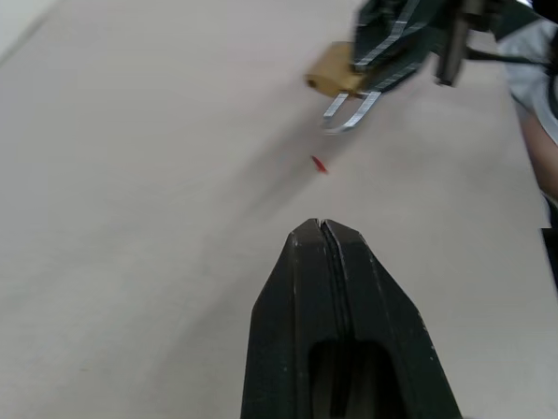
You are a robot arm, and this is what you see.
Which is further off, the surface at [191, 314] or the padlock near [329, 77]?
the surface at [191, 314]
Which is further off, the surface at [386, 81] or the surface at [48, 19]?
the surface at [48, 19]
Which is further off, the surface at [259, 329] or the surface at [207, 195]?
the surface at [207, 195]
Which is further off, the surface at [263, 194] or the surface at [332, 77]?
the surface at [263, 194]
distance the surface at [263, 194] and the padlock near [329, 77]
Report lengths in cm.
9.9 cm
